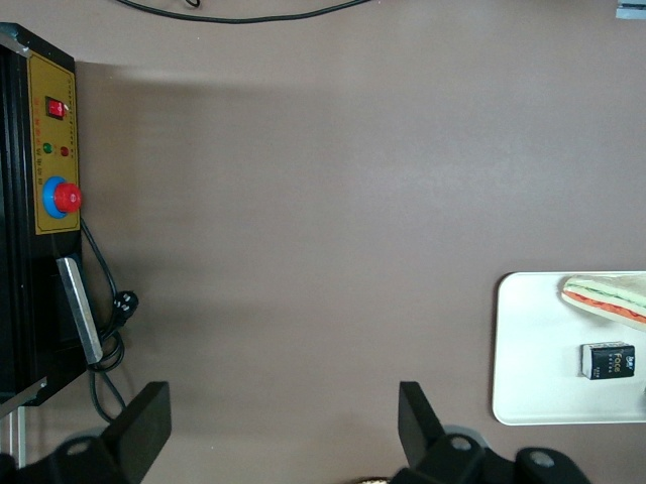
What's the camera's distance to point column 498, row 149? Use cm. -> 59.3 cm
How far away does point column 351, row 73 sit from the point where this was shot? Use cm. -> 57.2 cm
How far is it from point column 116, row 363 over to point column 30, row 443? Use cm. -> 18.4 cm
Camera-to-point column 116, row 363 range? Use cm. -> 60.5 cm
